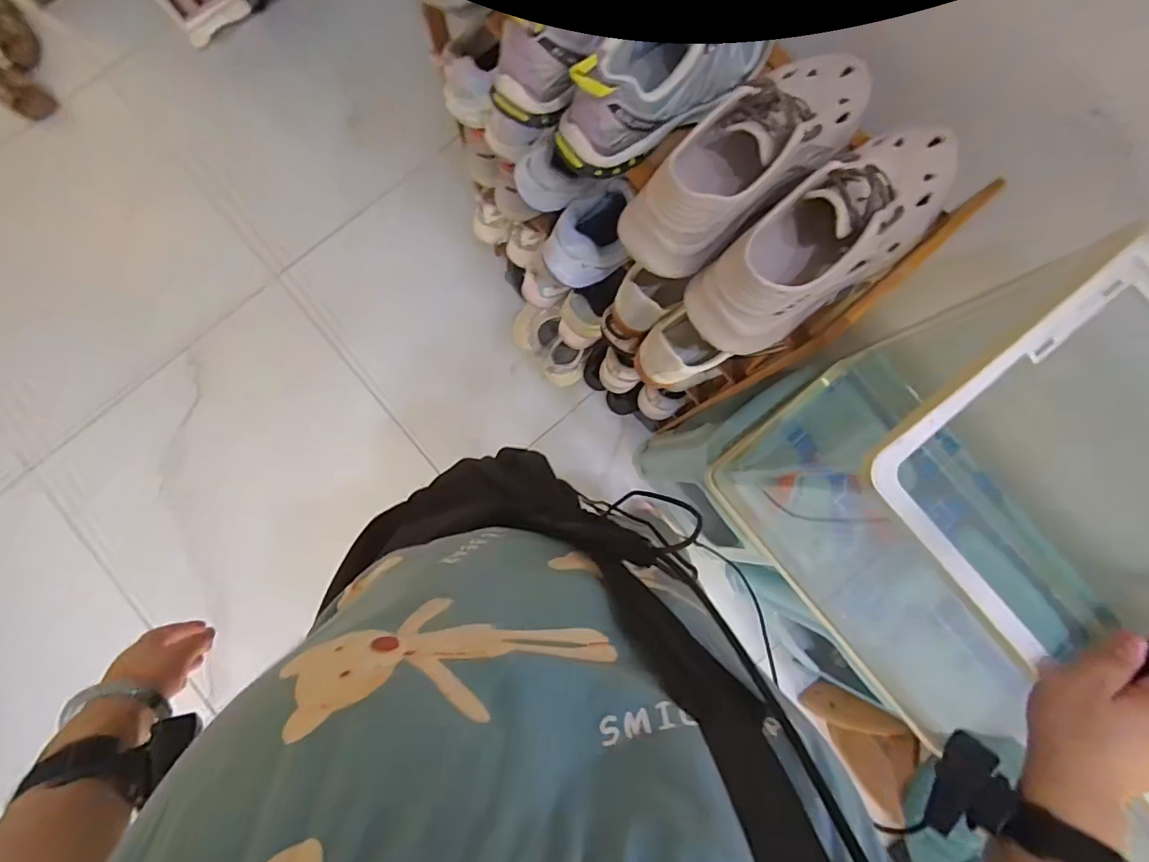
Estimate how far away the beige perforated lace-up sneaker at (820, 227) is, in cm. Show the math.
Opposite edges: (693, 327), (957, 139)
Actual size across the line of sight: about 30.7 cm
Size in pixels = sqrt((957 - 693)^2 + (327 - 139)^2) = 324 px
Focal length: about 500 px
Depth = focal length * actual size / size in pixels = 500 * 30.7 / 324 = 47.4 cm
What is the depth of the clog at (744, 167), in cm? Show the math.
Opposite edges: (628, 255), (862, 60)
Actual size across the line of sight: about 29.9 cm
Size in pixels = sqrt((862 - 628)^2 + (255 - 60)^2) = 305 px
Depth = focal length * actual size / size in pixels = 500 * 29.9 / 305 = 49.0 cm
